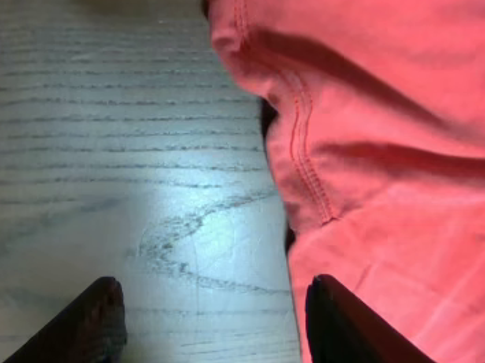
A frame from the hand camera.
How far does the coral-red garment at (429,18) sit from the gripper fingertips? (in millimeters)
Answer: The fingertips are 160 mm from the coral-red garment.
